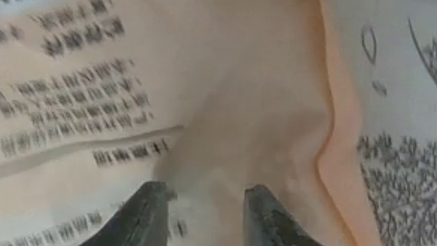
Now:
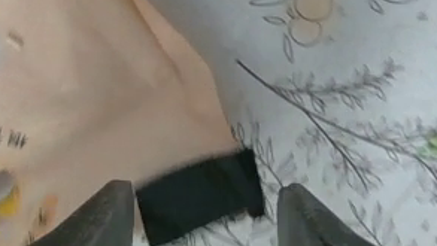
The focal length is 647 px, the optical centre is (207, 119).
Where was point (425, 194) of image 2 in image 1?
out of view
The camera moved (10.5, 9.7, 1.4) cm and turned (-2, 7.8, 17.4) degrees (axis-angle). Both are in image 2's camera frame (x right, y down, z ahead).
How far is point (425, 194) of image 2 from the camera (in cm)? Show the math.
Same point in image 1: out of view, so can't triangulate
Estimated depth ≈ 18.3 cm
